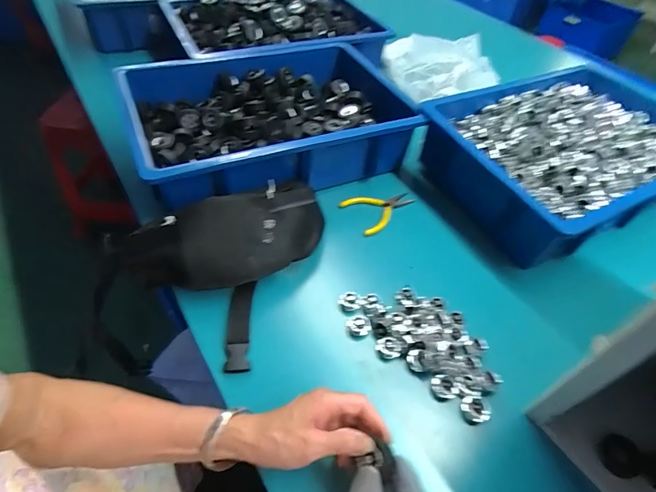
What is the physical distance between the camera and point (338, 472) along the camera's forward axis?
0.365 m

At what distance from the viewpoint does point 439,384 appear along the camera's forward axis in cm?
42.8

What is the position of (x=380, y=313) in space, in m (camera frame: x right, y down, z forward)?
(0.065, 0.085, 0.473)

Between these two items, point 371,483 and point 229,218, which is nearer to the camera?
point 371,483

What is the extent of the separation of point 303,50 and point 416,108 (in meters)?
0.279

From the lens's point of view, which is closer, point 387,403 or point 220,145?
point 387,403

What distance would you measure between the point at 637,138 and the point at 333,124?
1.600ft

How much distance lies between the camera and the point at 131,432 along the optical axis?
0.331 meters

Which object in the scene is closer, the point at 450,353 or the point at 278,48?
the point at 450,353

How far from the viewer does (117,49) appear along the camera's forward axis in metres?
0.896

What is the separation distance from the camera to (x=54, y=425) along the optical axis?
325mm

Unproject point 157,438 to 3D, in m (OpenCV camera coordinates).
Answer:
(-0.151, 0.170, 0.332)

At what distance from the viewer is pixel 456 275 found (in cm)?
53.7

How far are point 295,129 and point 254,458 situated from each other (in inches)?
19.14

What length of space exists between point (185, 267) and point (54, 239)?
1415mm

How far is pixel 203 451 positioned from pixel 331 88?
2.199 feet

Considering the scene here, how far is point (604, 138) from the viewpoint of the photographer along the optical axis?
0.605 meters

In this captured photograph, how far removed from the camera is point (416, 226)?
597mm

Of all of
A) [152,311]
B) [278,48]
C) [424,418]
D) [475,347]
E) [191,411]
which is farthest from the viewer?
[152,311]

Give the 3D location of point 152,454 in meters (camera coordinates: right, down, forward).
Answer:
(-0.157, 0.186, 0.337)

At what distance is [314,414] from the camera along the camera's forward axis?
1.116 feet

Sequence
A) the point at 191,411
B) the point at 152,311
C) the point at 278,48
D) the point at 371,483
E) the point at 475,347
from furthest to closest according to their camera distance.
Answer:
the point at 152,311, the point at 278,48, the point at 475,347, the point at 191,411, the point at 371,483

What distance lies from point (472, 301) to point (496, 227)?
127mm
